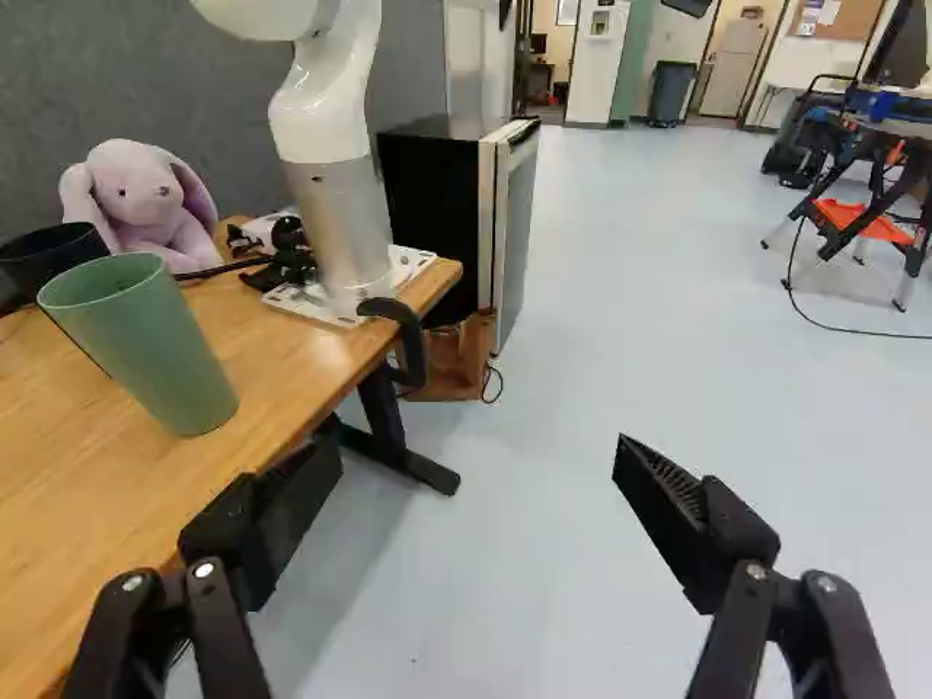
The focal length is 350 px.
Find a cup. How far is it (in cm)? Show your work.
Pixel: (140, 340)
Endpoints: (110, 378), (185, 303)
Span in pixels = sqrt((185 - 110)**2 + (378 - 303)**2) = 106 px
Actual span ~ 8.8 cm
Depth = focal length * actual span / span in pixels = 350 * 8.8 / 106 = 29.1 cm
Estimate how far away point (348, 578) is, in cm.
87.7
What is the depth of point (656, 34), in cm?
543.5
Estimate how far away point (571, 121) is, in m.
5.875
